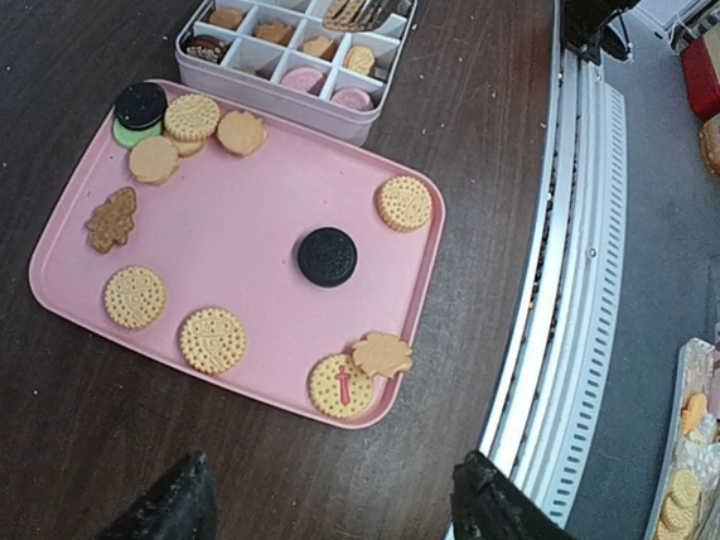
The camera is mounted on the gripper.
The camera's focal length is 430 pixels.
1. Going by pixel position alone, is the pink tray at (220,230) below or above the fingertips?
above
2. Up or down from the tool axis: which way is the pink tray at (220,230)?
down
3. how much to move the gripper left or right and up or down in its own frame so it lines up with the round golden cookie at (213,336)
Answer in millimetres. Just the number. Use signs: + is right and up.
-87, -88
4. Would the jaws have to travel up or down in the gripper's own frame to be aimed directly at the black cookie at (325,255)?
down
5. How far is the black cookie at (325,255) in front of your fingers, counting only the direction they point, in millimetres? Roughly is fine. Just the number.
234
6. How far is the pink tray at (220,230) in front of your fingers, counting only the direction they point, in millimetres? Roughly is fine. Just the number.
242
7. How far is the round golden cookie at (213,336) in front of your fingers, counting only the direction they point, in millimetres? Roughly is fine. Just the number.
182
